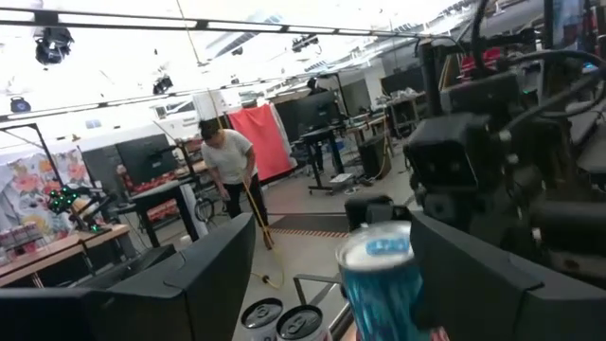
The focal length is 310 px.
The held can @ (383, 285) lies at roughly 0.16 m from the camera.
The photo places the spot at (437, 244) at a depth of 0.09 m.
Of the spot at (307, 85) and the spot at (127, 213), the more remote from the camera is the spot at (307, 85).
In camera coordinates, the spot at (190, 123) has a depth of 5.05 m.
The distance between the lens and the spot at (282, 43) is 5.26 m.
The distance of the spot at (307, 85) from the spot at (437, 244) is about 5.53 m.
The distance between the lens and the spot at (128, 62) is 4.39 m.
